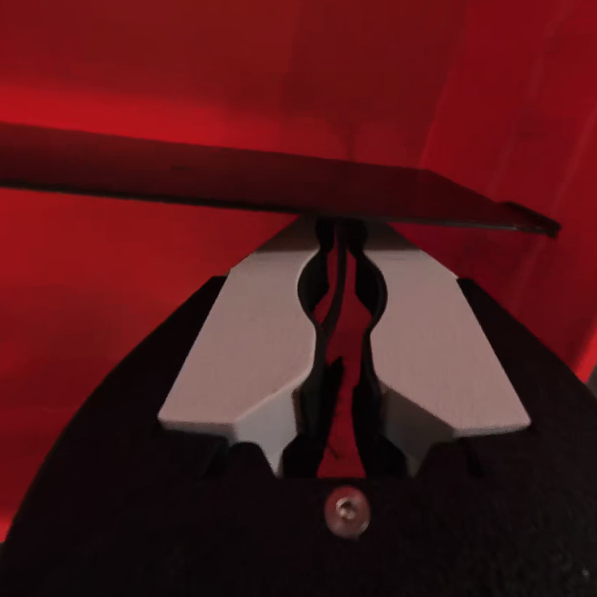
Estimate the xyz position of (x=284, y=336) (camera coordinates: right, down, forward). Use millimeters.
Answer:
(-2, 7, 82)

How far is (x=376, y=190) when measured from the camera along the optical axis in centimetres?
11.0

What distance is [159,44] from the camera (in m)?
0.137

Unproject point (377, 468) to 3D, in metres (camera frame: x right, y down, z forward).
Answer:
(0.033, 0.065, 0.163)

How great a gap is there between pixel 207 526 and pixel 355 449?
0.139 m

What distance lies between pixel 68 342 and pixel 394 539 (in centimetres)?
18.6

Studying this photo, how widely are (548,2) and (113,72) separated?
0.151 m

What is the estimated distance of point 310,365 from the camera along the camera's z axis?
0.250ft

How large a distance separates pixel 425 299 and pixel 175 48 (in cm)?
13.0

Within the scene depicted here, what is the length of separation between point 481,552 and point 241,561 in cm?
2.8

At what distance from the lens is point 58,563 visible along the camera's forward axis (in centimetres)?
5.7

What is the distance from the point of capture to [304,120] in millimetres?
152

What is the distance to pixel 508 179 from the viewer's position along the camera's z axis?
4.69 inches

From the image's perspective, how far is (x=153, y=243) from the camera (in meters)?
0.174

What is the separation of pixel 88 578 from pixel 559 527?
0.184ft

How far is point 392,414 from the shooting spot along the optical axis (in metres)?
0.072

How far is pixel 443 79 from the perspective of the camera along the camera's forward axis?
0.481ft

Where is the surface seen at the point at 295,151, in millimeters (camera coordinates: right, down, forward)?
(0, -64, 158)
